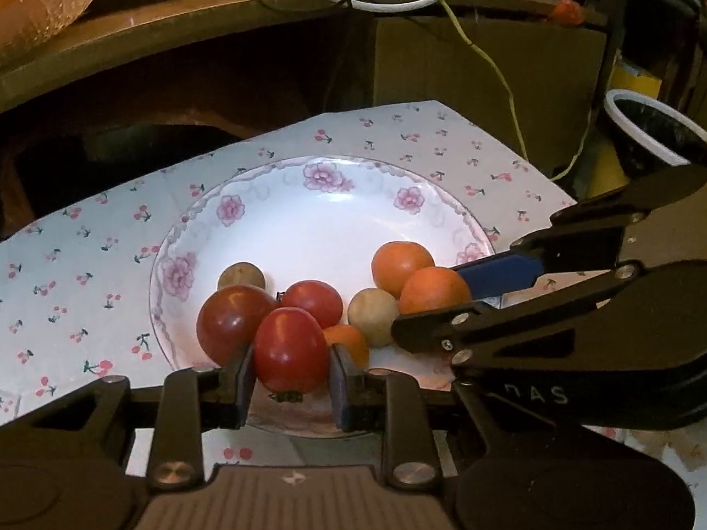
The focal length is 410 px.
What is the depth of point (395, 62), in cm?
35.5
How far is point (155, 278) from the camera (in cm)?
20.6
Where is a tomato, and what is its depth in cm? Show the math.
Position in the image: (291, 350)
Edges: (291, 307), (291, 397)
Apparent span = 397 - 307 = 90 px
Real span ≈ 3.3 cm
Distance = focal length · real span / apparent span = 410 · 3.3 / 90 = 15.0 cm
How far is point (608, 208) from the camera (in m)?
0.13
